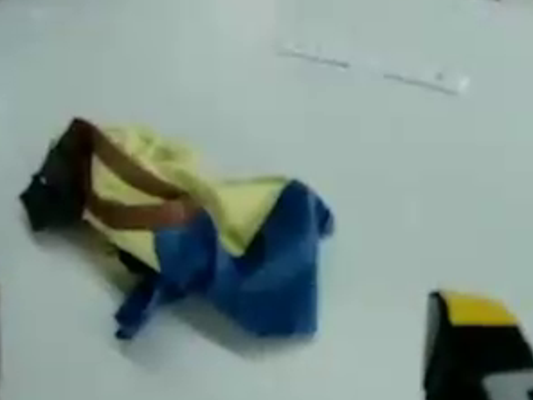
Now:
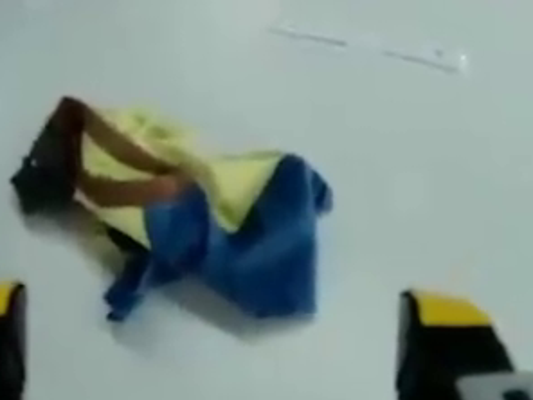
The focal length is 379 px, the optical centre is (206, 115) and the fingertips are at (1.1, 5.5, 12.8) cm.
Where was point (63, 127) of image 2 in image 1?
[73, 148]
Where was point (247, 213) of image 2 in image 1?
[253, 238]
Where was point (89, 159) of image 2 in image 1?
[99, 182]
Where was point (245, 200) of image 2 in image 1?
[251, 225]
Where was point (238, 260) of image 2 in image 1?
[244, 282]
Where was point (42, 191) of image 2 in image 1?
[50, 208]
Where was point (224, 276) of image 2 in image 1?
[230, 297]
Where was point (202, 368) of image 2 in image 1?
[208, 383]
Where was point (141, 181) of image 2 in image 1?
[151, 205]
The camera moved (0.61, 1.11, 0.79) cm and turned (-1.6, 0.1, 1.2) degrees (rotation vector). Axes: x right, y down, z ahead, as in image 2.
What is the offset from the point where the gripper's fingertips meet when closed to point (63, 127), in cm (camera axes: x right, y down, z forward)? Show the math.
Same point in image 1: (73, 148)
Lens distortion: too large to triangulate
Estimated depth ~ 30.4 cm
Right of the camera ~ -12.1 cm
Down from the camera ~ 1.0 cm
Offset = (right, down, depth) - fingertips = (-12.1, 1.0, 30.4) - (1.1, 5.5, 12.8) = (-13.2, -4.5, 17.6) cm
Would closing now pinch that exact spot? no
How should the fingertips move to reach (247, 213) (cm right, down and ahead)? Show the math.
Same point in image 1: (253, 238)
Lens distortion: too large to triangulate
Estimated depth ~ 26.4 cm
Right of the camera ~ 2.9 cm
Down from the camera ~ 7.0 cm
Offset = (right, down, depth) - fingertips = (2.9, 7.0, 26.4) - (1.1, 5.5, 12.8) = (1.8, 1.5, 13.6) cm
Would closing now pinch that exact spot? no
